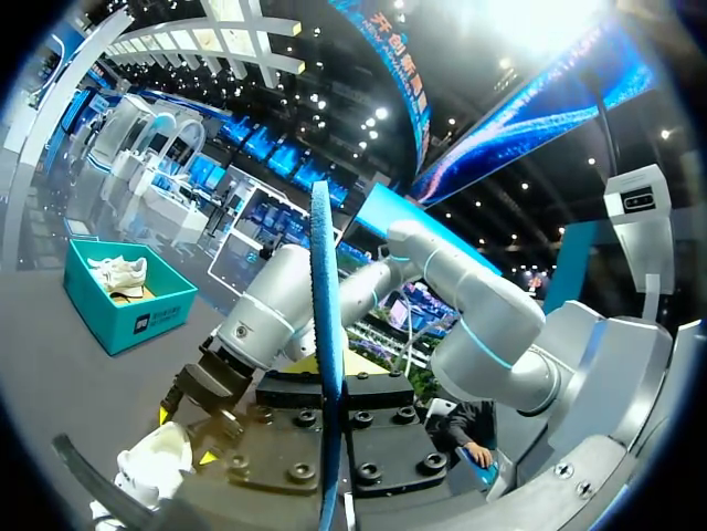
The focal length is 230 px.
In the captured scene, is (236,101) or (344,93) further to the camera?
(236,101)

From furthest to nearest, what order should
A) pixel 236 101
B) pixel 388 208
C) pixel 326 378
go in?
pixel 236 101
pixel 388 208
pixel 326 378

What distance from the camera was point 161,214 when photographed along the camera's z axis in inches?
146.41

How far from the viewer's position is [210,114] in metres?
5.347

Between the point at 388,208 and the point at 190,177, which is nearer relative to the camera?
the point at 388,208

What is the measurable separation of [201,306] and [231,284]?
3538 mm

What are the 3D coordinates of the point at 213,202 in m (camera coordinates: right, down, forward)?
(-3.340, -1.565, 5.126)

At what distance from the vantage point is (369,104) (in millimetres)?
4197

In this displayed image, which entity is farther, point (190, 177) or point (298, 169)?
point (298, 169)

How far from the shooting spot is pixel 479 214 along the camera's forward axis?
5350mm

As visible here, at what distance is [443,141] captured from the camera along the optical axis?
4.327 meters

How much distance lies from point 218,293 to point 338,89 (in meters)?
4.810

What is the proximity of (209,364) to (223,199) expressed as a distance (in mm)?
6360

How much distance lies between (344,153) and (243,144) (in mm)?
3128

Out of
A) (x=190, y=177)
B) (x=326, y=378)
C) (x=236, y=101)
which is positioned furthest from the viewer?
(x=236, y=101)

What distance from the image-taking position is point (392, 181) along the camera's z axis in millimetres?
6257

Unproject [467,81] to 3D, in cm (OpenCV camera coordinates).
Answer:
(208.9, -312.9, 265.0)

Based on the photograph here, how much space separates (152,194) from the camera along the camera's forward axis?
3.475 meters

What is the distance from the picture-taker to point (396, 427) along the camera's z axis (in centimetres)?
6.4

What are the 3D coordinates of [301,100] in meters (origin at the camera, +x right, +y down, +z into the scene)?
(-1.167, -4.317, 4.966)

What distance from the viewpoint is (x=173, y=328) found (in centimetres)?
58.1

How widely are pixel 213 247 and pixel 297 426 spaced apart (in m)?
5.999

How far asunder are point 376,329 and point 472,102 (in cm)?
416.9
